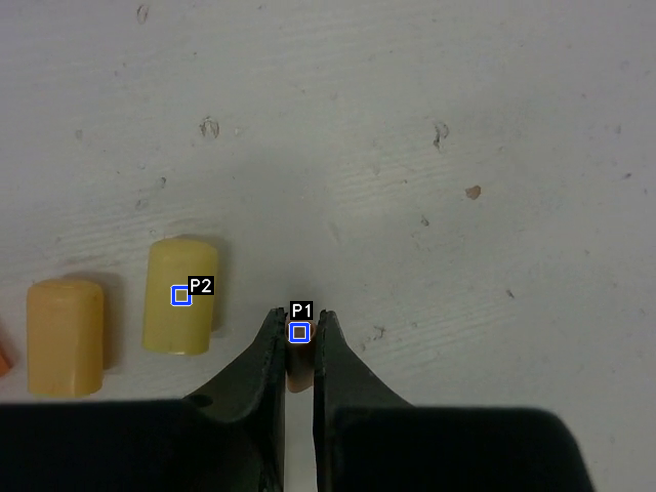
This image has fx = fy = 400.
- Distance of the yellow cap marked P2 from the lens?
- 13.8cm
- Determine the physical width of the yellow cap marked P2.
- 2.4cm
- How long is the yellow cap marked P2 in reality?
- 4.1cm
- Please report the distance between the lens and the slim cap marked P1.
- 12.6cm
